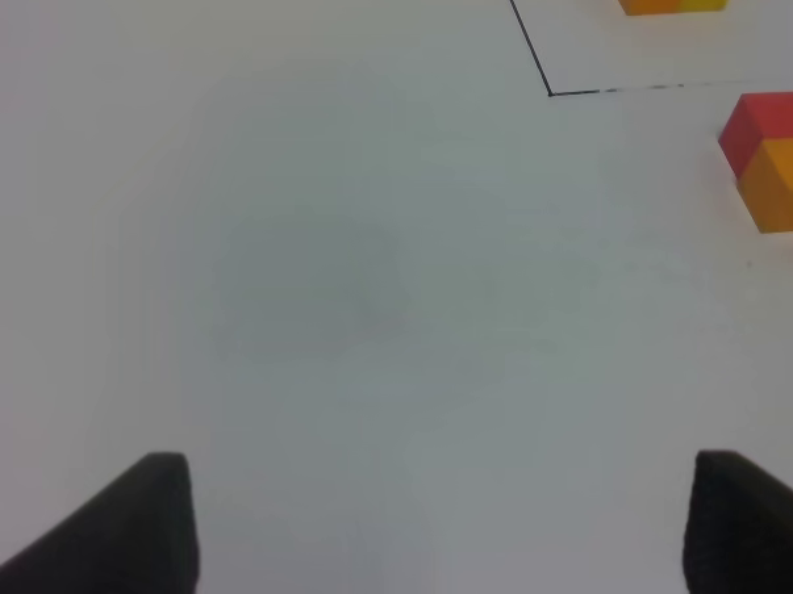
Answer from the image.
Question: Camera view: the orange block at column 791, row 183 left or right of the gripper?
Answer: right

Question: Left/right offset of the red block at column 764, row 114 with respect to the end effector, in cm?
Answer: right 20.1cm

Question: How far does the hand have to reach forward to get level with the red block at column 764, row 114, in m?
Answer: 0.382m

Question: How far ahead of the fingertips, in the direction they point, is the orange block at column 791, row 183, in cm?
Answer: 33.6cm

